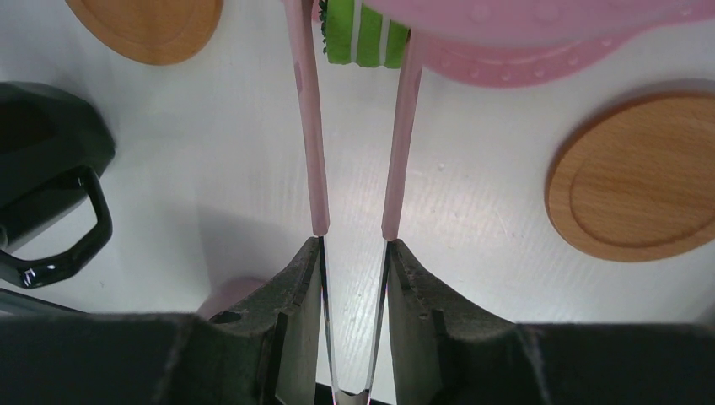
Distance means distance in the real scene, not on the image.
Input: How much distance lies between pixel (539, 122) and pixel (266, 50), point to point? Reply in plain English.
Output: Roughly 0.137 metres.
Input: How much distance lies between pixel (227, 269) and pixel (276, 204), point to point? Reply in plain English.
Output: Roughly 0.079 metres.
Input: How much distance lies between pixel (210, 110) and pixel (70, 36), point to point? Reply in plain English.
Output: Roughly 0.084 metres.
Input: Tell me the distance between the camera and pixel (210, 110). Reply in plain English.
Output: 0.204 metres, roughly.
